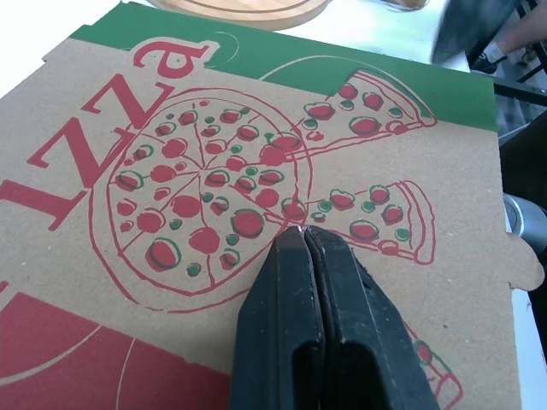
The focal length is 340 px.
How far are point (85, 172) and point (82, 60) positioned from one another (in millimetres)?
68

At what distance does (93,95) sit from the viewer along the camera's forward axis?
142mm

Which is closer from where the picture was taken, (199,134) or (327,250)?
(327,250)

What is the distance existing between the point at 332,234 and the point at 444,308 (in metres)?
0.039

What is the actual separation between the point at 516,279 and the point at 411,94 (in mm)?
84

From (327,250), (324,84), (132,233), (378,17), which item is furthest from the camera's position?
(378,17)

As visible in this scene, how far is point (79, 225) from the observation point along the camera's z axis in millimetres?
106

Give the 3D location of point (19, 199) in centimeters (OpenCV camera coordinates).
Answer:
(-8.3, -0.1, 11.1)

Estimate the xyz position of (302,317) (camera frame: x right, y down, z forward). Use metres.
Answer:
(0.005, 0.020, 0.060)

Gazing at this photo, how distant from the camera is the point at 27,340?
3.38 inches

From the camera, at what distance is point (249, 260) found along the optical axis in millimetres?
100

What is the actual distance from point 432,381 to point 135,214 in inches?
3.72

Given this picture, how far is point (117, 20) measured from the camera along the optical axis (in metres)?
0.173

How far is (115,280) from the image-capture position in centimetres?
9.5

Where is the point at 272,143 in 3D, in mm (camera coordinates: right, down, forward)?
(0, -23, 128)

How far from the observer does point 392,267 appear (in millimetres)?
99

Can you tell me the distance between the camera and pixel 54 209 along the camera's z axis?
0.109 m

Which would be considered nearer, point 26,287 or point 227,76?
point 26,287

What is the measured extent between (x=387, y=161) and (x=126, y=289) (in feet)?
0.314

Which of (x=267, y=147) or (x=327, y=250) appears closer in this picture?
(x=327, y=250)

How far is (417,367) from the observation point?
2.20 inches

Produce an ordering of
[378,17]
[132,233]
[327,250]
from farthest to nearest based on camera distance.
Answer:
[378,17] → [132,233] → [327,250]

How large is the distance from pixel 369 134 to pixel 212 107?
0.210 ft
